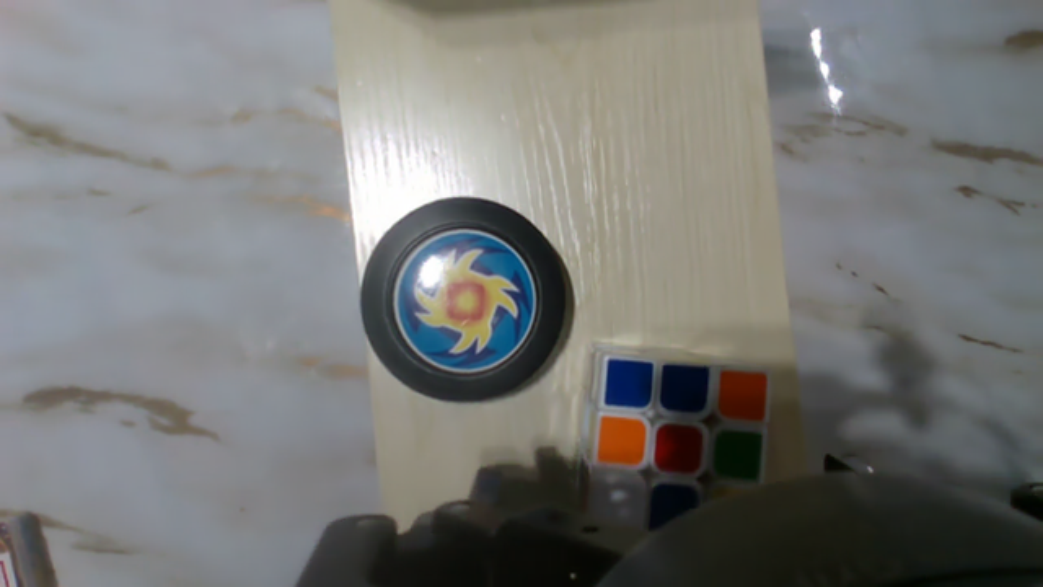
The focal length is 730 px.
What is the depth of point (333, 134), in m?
0.420
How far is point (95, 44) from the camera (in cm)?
41.5
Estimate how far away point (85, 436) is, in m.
0.413
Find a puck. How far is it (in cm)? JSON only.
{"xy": [465, 282], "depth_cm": 25.9}
